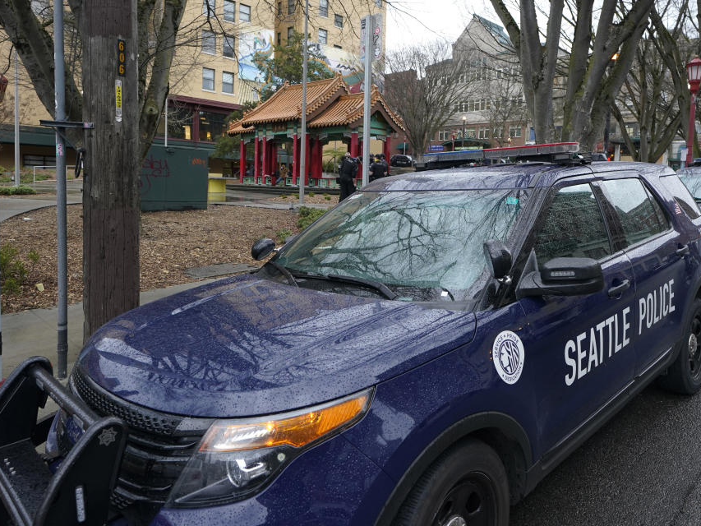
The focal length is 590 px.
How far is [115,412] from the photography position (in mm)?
2040

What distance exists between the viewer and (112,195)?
4373mm

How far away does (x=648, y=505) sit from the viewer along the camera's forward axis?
300 centimetres

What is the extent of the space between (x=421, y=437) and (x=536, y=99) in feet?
29.0

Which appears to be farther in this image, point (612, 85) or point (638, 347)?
point (612, 85)

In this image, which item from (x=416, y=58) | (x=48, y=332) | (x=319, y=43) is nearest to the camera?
(x=48, y=332)

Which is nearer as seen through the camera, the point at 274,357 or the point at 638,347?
the point at 274,357

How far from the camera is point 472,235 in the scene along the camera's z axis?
112 inches

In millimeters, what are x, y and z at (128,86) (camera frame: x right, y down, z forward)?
(-1616, -1285, 4307)

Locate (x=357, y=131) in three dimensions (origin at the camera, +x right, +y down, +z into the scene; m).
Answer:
(0.36, -6.30, 27.97)

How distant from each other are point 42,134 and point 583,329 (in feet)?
132

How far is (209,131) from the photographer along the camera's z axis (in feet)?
146

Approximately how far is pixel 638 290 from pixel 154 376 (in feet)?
8.81

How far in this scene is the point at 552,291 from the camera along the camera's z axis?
2491 millimetres

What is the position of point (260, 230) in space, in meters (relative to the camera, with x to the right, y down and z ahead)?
(-1.85, -0.67, 12.04)

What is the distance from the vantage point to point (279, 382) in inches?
74.4

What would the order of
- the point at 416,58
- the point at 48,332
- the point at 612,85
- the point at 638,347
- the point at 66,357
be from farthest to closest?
the point at 416,58, the point at 612,85, the point at 48,332, the point at 66,357, the point at 638,347

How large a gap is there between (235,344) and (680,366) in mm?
3410

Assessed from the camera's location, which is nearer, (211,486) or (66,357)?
(211,486)

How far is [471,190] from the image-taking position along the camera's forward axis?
3.16 m

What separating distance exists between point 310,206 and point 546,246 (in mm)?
15408

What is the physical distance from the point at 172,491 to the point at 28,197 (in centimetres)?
1869

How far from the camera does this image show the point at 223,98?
4459 cm
